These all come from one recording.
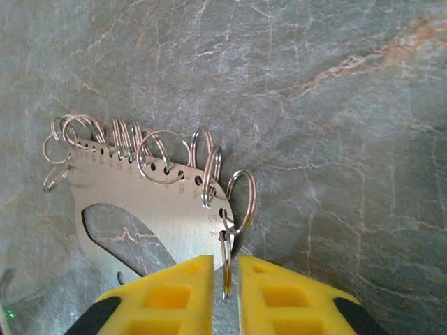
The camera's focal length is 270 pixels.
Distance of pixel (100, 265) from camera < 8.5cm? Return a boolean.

false

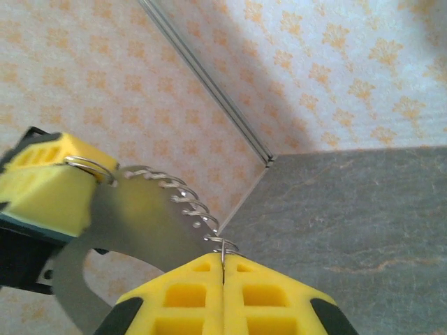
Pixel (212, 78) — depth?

86.0cm from the camera.

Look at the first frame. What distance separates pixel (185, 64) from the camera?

About 12.0cm from the camera.

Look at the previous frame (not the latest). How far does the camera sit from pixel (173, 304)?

Roughly 7.3cm.

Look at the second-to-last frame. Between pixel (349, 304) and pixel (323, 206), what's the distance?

Around 2.9cm, point to point.

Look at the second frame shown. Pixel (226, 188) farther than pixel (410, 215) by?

Estimated 45.0cm.

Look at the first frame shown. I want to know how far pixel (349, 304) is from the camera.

I'd say 6.1cm.

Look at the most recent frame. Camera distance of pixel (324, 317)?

That's 5.7cm.

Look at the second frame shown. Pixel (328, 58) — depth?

I'd say 55.9cm.

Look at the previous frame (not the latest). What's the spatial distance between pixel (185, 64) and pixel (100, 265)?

13.5cm or so.

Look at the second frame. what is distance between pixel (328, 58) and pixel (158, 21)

I'd say 49.6cm.

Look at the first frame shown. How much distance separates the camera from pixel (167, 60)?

12.7cm from the camera.

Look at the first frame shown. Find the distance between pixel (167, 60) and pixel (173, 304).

I get 10.3cm.

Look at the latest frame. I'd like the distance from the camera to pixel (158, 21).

Its depth is about 77.4cm.

